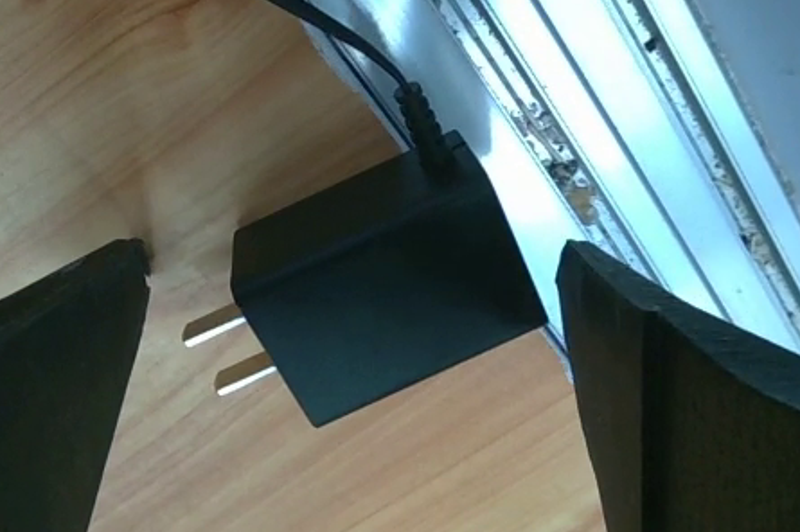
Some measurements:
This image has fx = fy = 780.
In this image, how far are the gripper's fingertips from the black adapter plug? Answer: around 16 mm
